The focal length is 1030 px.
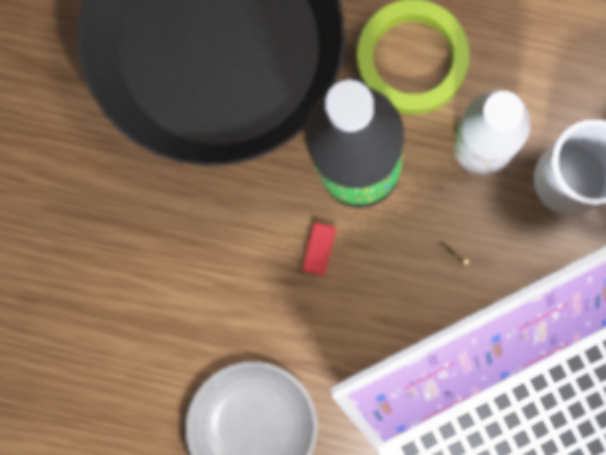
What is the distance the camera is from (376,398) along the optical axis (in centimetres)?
81.4

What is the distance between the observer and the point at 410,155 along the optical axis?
966 mm

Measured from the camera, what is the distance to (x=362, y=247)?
3.158ft

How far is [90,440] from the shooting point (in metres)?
0.968

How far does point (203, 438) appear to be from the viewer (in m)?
0.949

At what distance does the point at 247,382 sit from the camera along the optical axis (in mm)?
954
